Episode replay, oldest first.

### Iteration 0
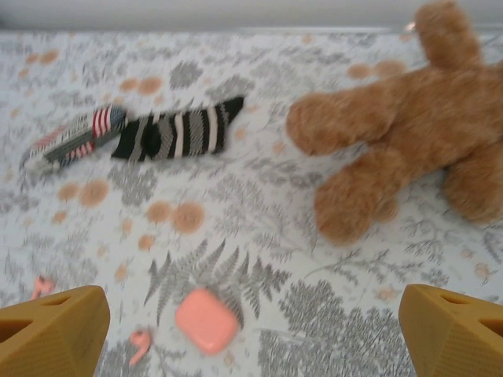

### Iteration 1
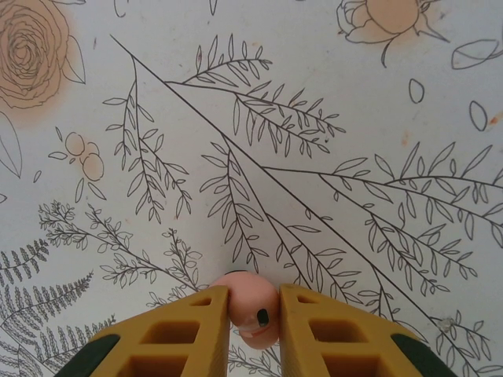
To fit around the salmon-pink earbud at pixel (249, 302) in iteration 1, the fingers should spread 0.6 in.
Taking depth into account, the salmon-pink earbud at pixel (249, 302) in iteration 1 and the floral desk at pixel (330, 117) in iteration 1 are 2.2 in apart.
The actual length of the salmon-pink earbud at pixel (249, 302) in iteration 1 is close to 1.0 in.
